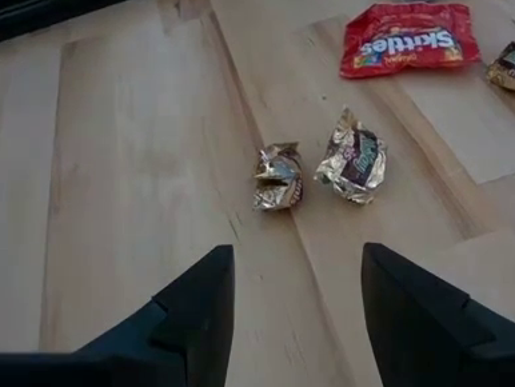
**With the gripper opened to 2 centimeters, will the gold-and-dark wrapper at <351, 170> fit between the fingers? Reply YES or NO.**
NO.

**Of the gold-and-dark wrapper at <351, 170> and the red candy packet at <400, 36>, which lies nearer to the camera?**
The gold-and-dark wrapper.

